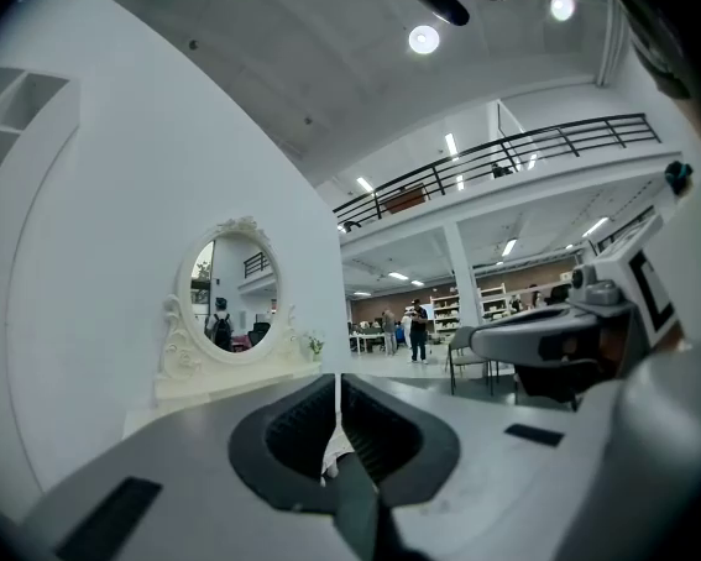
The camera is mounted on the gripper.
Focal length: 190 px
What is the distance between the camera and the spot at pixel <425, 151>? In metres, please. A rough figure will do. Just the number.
4.29

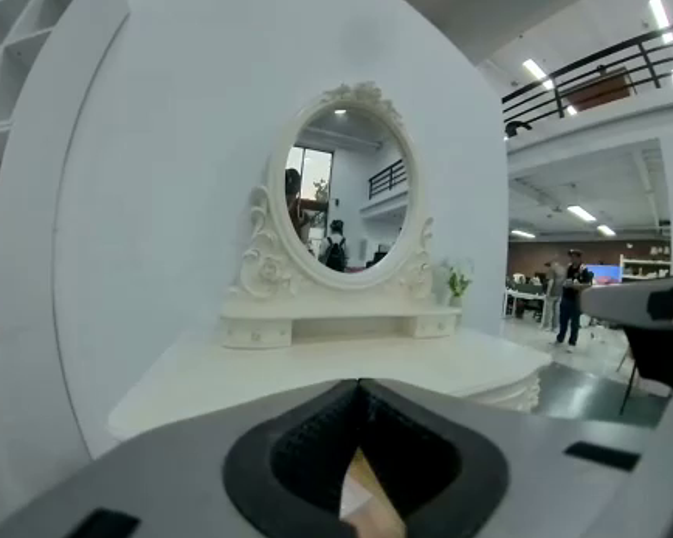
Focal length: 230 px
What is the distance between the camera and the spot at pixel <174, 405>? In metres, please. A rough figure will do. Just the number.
0.29

